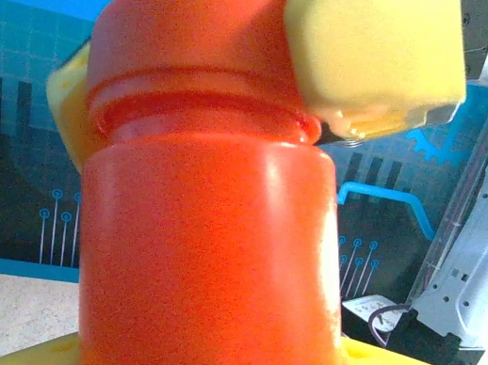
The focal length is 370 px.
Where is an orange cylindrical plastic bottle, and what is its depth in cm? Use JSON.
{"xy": [210, 287], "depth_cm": 5.3}
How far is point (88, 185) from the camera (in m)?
0.06
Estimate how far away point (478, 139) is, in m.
0.69
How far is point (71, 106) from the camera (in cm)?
7.9
